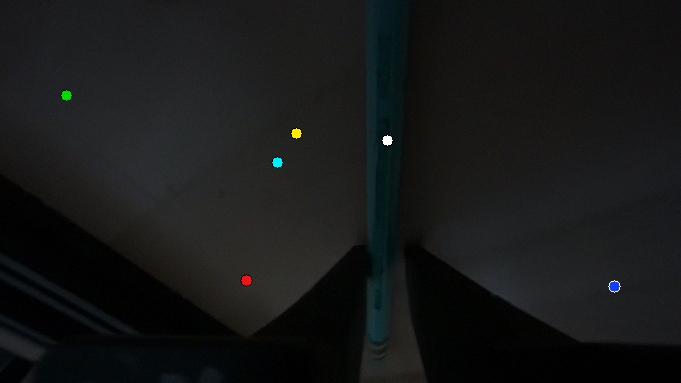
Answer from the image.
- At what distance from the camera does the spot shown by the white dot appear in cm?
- Approximately 7.0 cm.
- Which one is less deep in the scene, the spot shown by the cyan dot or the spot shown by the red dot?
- The spot shown by the cyan dot.
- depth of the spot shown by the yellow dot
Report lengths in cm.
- Approximately 7.6 cm.
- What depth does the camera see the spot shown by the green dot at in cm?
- Approximately 8.0 cm.
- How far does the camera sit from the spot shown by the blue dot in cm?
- Approximately 8.8 cm.
